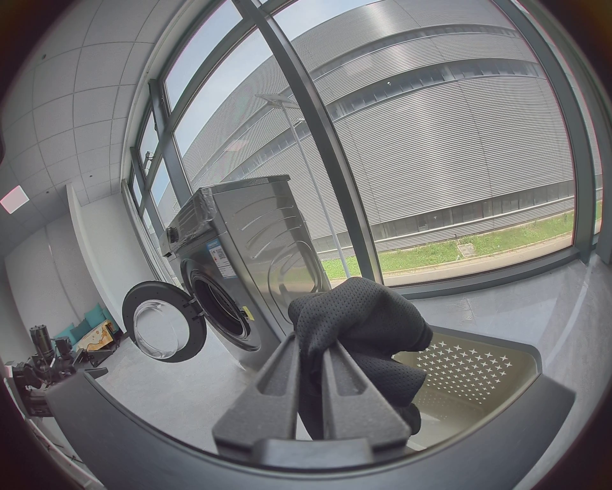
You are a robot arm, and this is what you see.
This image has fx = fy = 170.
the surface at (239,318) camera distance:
20.0 inches.
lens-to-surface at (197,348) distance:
26.2 inches.
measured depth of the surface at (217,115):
37.8 inches.
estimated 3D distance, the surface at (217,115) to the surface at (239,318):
54.5 inches.
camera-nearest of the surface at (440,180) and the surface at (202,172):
The surface at (440,180).
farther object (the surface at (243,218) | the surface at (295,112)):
The surface at (295,112).
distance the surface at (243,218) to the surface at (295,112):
27.8 inches.
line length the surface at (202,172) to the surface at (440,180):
67.4 inches.
